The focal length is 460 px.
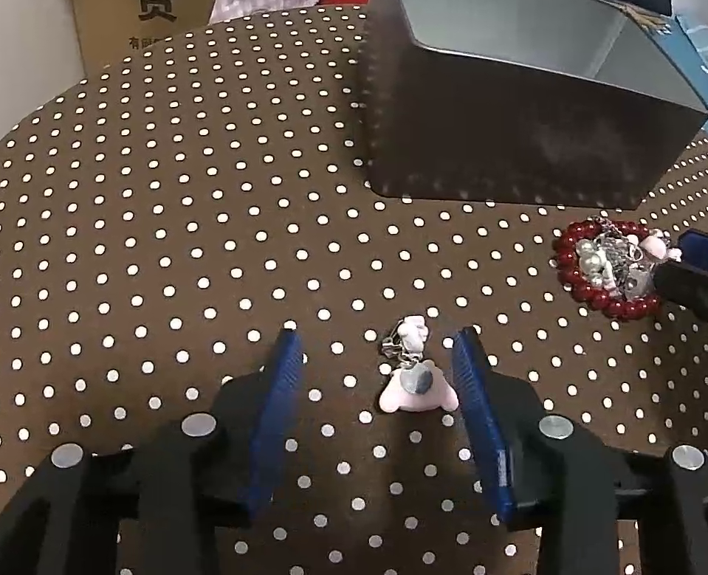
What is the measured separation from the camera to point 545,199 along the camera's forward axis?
18.9cm

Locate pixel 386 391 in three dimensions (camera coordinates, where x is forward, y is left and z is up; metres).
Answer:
(0.138, -0.010, -0.032)

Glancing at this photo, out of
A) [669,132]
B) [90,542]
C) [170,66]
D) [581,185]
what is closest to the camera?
[90,542]

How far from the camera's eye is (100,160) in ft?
0.548

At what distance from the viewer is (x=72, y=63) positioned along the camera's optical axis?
816 millimetres

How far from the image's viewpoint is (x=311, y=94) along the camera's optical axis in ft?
0.674

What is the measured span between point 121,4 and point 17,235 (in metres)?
0.868

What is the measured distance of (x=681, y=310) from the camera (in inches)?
6.89

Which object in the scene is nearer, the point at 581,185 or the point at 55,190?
the point at 55,190

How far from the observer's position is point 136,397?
0.127m

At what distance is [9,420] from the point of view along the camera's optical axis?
11.3 centimetres

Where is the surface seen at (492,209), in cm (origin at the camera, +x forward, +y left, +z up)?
(18.6, -5.9, 3.3)

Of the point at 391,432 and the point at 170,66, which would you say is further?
the point at 170,66

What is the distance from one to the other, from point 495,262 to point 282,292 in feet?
0.271

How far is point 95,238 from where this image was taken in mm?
150

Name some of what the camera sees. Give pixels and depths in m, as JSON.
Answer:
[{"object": "pink charm", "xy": [416, 381], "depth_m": 0.138}, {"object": "tin box", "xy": [520, 116], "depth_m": 0.144}]

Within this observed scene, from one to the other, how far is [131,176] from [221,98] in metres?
0.060

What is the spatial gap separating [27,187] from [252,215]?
0.335 feet
